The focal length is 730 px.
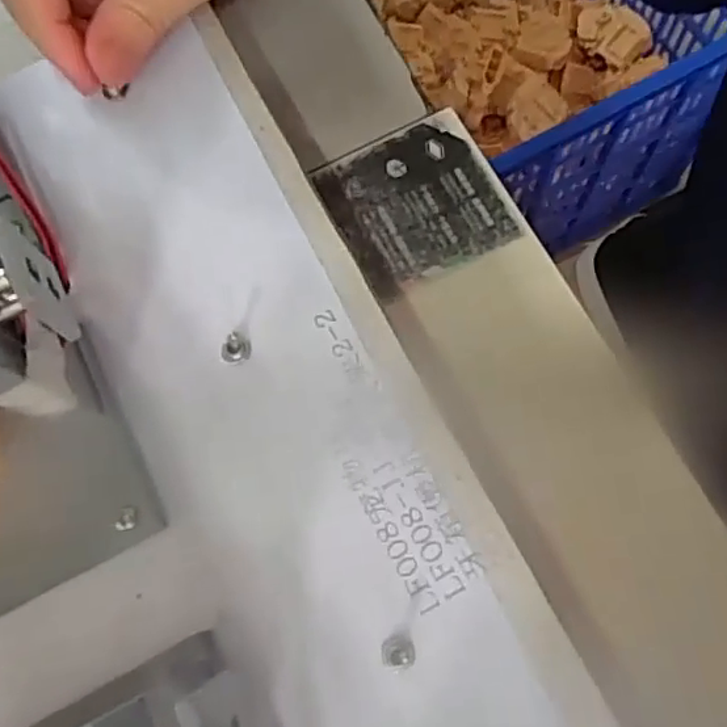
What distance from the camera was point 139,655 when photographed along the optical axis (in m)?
0.203

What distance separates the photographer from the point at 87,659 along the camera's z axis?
0.671 feet

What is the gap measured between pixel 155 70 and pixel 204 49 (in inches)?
0.72

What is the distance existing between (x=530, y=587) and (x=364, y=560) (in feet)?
0.152

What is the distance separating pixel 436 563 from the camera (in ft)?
0.676

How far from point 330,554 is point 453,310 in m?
0.127

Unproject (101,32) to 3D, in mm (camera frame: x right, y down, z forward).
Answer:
(-83, -105, 231)

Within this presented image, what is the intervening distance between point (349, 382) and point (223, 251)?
6.0 centimetres

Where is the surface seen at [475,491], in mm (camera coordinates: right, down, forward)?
(32, 37, 211)

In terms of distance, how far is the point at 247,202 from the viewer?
237 mm

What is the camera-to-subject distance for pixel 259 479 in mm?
216

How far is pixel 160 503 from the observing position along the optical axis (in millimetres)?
215

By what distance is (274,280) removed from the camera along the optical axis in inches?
9.09

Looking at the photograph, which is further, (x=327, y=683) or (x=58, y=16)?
(x=58, y=16)

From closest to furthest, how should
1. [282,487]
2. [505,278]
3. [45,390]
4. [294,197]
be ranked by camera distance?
[45,390] < [282,487] < [294,197] < [505,278]

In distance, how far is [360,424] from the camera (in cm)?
21.7

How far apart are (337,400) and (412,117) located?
0.163 meters

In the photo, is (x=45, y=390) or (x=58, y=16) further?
(x=58, y=16)

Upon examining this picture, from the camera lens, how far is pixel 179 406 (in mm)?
222

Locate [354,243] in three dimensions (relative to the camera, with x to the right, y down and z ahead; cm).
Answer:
(-0.4, -5.1, 30.7)

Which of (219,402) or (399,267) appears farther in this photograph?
(399,267)

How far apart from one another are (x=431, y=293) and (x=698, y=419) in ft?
0.446

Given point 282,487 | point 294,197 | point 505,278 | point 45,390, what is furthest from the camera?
point 505,278
